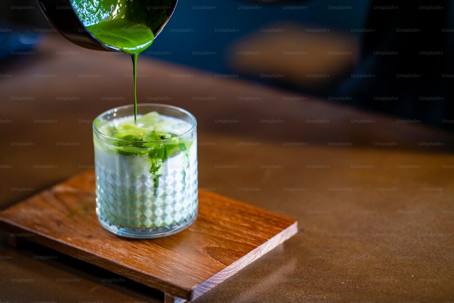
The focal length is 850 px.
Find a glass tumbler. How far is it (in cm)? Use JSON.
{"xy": [145, 170], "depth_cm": 64.4}
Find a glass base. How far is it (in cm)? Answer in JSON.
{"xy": [149, 230], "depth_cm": 66.3}
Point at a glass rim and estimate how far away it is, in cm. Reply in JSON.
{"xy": [142, 105], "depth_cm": 70.5}
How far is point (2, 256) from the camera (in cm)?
66.8
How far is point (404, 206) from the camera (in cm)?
73.0
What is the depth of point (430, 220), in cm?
70.9
